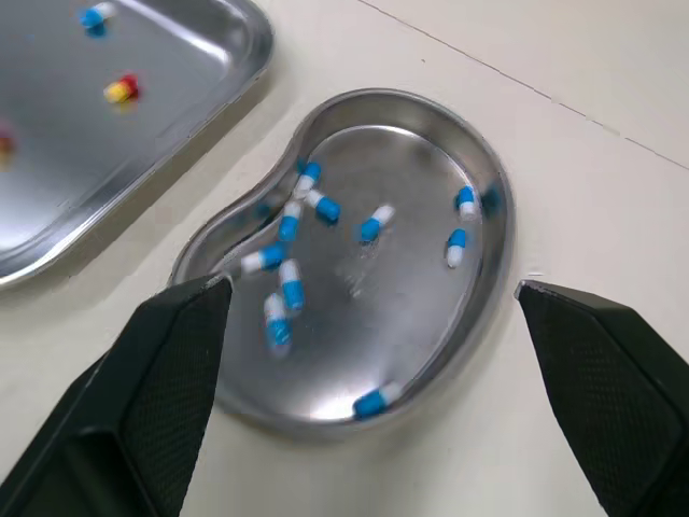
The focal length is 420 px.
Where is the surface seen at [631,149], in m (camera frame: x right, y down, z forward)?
(0.181, -0.070, 0.266)

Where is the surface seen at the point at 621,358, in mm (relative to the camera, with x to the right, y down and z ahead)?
(44, 16, 66)

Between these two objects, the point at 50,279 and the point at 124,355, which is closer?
the point at 124,355

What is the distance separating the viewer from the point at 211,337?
0.284ft

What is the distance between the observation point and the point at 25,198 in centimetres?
19.5

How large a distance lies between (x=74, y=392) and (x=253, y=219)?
135 mm

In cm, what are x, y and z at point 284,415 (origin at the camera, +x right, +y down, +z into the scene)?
(-2.3, 5.7, 15.5)

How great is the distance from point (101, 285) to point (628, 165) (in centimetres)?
29.8

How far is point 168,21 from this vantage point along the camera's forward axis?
0.26m

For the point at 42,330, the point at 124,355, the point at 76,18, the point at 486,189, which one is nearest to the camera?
the point at 124,355

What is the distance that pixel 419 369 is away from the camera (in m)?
0.17

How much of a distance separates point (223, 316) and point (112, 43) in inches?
9.28

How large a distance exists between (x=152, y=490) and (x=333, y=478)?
11.1 centimetres

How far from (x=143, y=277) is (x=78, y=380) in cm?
13.3

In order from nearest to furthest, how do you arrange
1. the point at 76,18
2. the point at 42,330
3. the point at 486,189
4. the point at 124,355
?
the point at 124,355 → the point at 42,330 → the point at 486,189 → the point at 76,18

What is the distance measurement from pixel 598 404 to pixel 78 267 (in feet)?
0.64

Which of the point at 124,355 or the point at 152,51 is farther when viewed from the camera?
the point at 152,51

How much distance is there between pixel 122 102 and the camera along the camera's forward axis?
0.23 m

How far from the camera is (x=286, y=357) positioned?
0.570 feet

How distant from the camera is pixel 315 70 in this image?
0.26m

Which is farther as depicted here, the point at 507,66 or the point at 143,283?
the point at 507,66

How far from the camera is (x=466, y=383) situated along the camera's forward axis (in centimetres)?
18.1

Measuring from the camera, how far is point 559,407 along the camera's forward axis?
0.277ft
